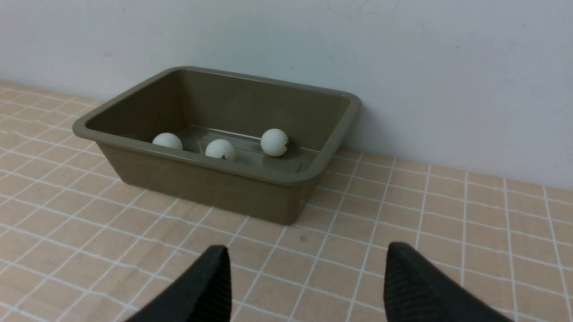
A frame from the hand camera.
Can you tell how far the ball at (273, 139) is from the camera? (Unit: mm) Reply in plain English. Estimated at 564 mm.
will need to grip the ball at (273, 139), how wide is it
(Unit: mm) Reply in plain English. My estimate is 39 mm.
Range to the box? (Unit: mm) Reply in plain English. Around 634 mm.
